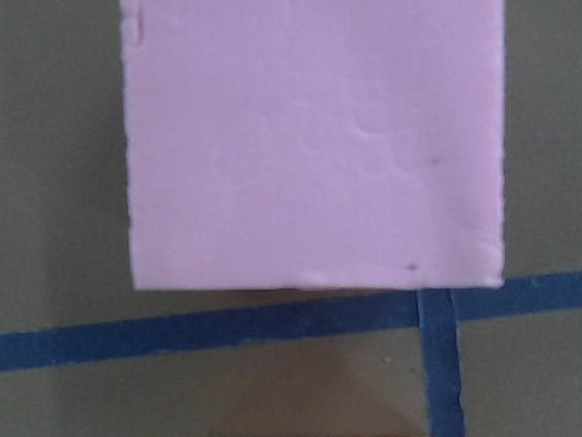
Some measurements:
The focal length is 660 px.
For this image, determine the depth of pixel column 478, row 183. -> 11.0 cm
I'd like the distance from the camera to pixel column 448, row 127. -> 10.9 cm
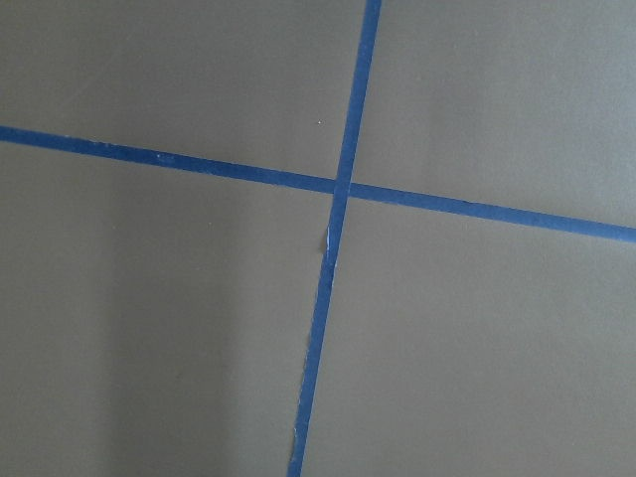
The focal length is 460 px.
For this image, determine the depth of pixel column 424, row 231. -> 32.1 cm
I'd like the distance from the camera to pixel column 335, row 99. -> 31.1 cm
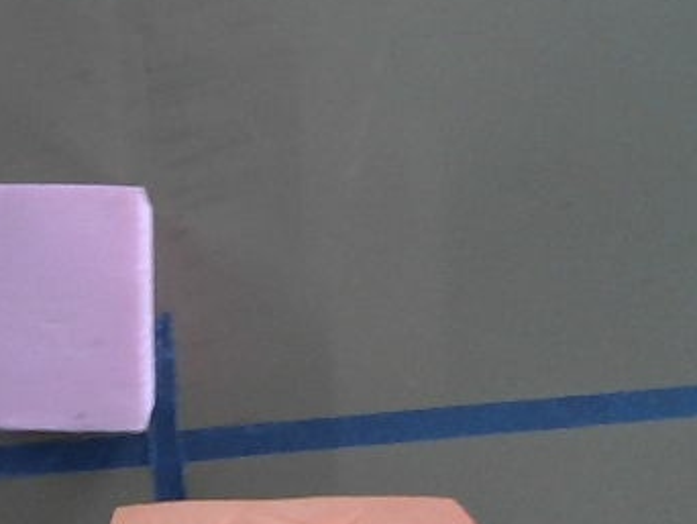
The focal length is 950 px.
For this image, determine the depth of pixel column 567, row 315. -> 30.6 cm
I'd like the distance from the camera to pixel column 498, row 457. -> 30.0 cm
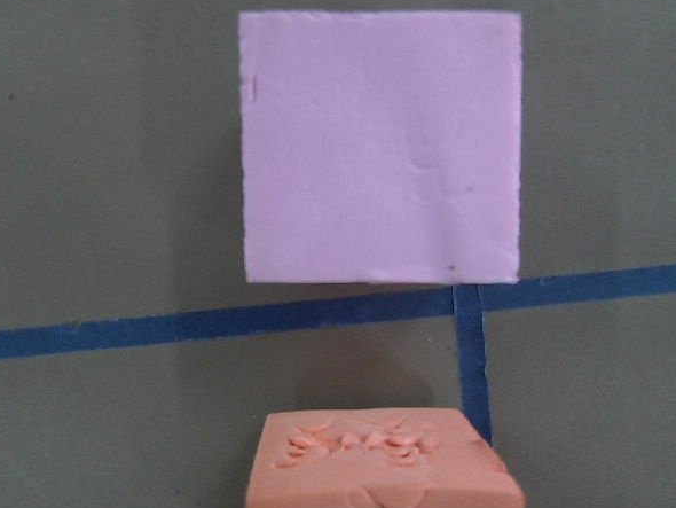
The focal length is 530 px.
For this image, determine the depth of pixel column 594, row 96. -> 17.7 cm
I'd like the distance from the camera to pixel column 70, row 271. -> 17.6 cm
